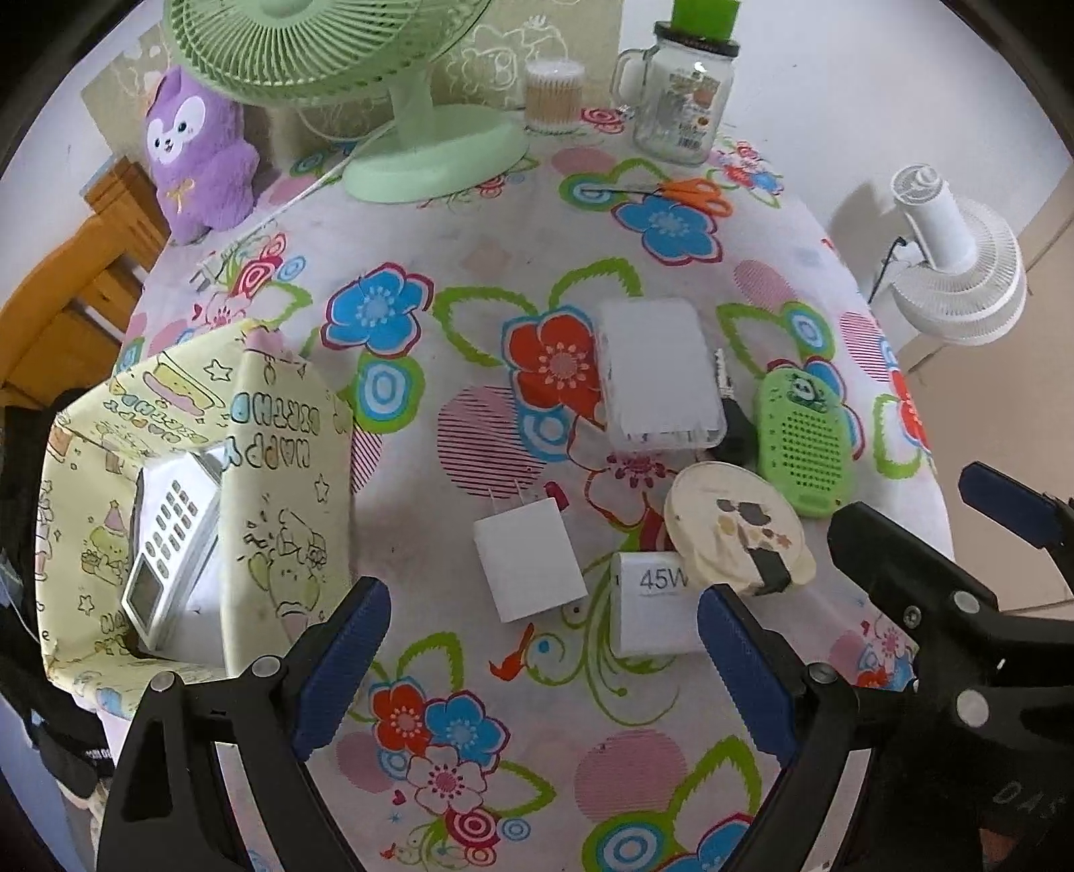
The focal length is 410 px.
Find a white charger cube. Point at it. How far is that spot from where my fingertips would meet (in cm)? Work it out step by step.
Where the fingertips would meet: pixel (540, 575), depth ≈ 13.1 cm
White charger cube: pixel (523, 546), depth ≈ 17.2 cm
Forward = object depth - fingertip depth = 17.2 - 13.1 = 4.1 cm
Right of the fingertips ≈ -0.7 cm
Down from the fingertips ≈ -0.2 cm
Total distance = √(forward² + right² + down²) = √(4.1² + (-0.7)² + (-0.2)²) = 4.2 cm
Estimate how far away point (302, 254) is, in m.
0.255
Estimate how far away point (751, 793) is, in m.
0.153
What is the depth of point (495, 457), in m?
0.207
